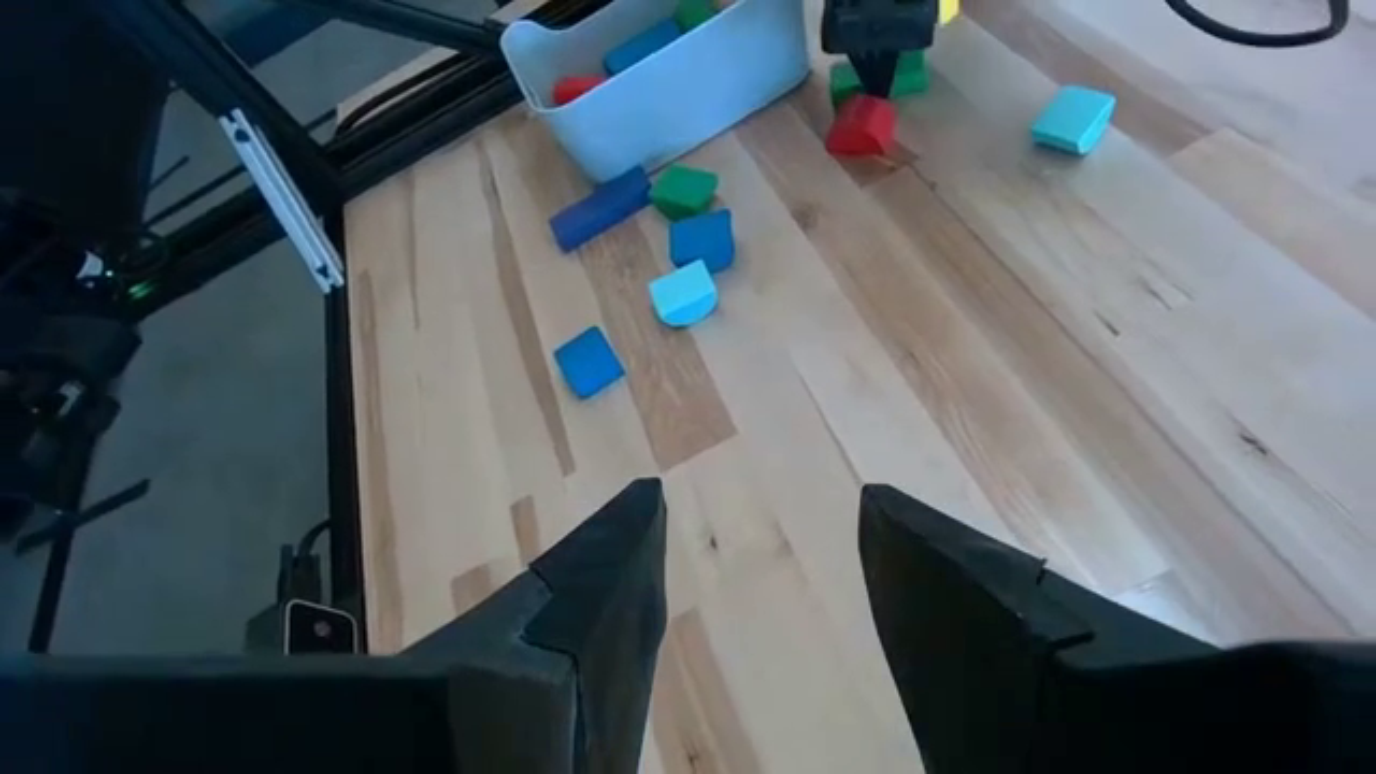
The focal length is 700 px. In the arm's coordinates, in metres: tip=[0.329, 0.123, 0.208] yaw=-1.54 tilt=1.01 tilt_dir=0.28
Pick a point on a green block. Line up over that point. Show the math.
Green block: pixel (684, 185)
Going straight down, the gripper lands at: (919, 725)
Offset right in the image ≈ -0.087 m
Offset up in the image ≈ 0.316 m
Image right, in the arm's axes = (cos(yaw), sin(yaw)) = (cos(-1.54), sin(-1.54)) = (0.031, -1.000)
Image up, in the arm's axes = (-sin(yaw), cos(yaw)) = (1.000, 0.031)
Move = offset right × image right + offset up × image up = -0.087 × (0.031, -1.000) + 0.316 × (1.000, 0.031) = (0.313, 0.097) m
Goal = tip + move = (0.329, 0.123) + (0.313, 0.097) = (0.642, 0.220) m
Length of the move = √(0.313² + 0.097²) = 0.328 m
Lined up before moving (within 0.02 m)? 0.328 ≥ 0.02, so no
